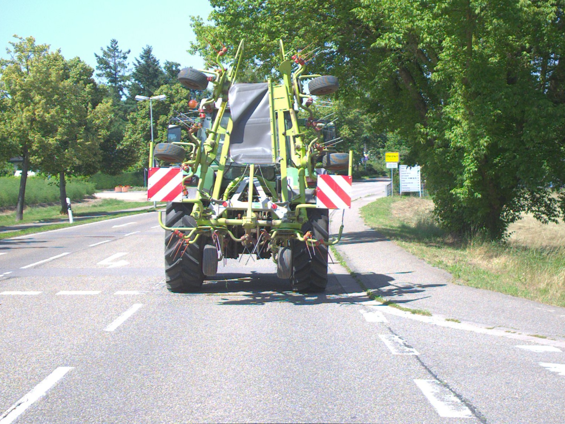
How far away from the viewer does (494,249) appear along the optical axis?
27662 mm

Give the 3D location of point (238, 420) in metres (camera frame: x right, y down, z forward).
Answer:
(-0.28, 1.32, 7.74)

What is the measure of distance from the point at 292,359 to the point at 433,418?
276 centimetres

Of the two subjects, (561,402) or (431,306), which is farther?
(431,306)

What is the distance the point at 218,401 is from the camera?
27.8 ft

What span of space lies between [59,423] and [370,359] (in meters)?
3.55

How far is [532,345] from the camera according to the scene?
11944 mm

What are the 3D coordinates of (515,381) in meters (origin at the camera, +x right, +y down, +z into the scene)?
(1.83, 1.32, 9.51)

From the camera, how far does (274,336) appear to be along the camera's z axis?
11.9 meters

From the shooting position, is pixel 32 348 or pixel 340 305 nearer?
pixel 32 348

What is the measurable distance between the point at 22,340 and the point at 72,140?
1996 inches

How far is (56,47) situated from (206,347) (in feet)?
161

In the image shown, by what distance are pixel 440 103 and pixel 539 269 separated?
1143cm

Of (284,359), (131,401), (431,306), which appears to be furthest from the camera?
(431,306)

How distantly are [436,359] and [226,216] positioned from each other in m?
5.15

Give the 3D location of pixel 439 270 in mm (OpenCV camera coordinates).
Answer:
(2554, 951, 19667)

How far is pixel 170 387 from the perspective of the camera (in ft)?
29.2

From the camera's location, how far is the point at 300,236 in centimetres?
1506

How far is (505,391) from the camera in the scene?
8.89 meters

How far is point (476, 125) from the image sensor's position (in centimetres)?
2572

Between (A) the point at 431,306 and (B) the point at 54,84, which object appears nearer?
(A) the point at 431,306

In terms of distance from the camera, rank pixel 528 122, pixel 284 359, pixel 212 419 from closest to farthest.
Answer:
pixel 212 419 < pixel 284 359 < pixel 528 122

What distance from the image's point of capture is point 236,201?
15.0 m
